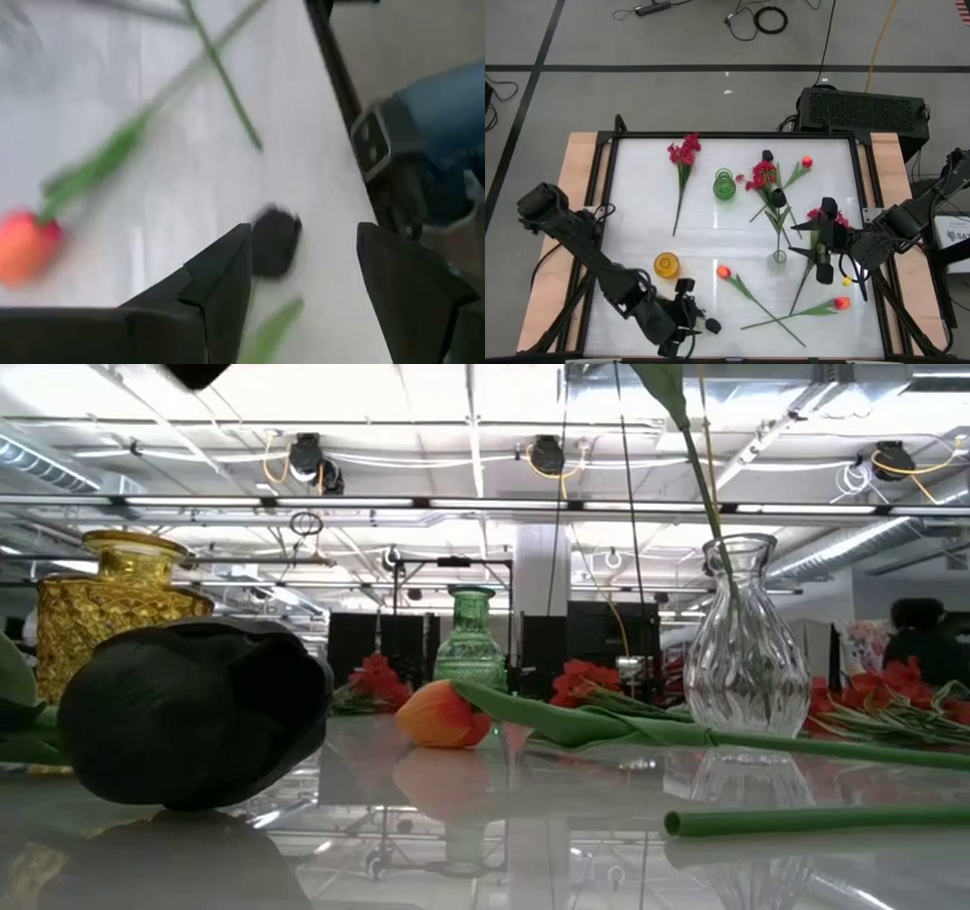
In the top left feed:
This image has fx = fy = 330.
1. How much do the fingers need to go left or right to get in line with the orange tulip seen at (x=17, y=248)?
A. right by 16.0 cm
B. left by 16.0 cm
B.
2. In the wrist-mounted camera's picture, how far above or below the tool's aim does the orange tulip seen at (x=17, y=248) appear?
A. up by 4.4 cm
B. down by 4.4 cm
B.
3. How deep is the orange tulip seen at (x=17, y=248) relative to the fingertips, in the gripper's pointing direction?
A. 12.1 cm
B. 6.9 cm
B.
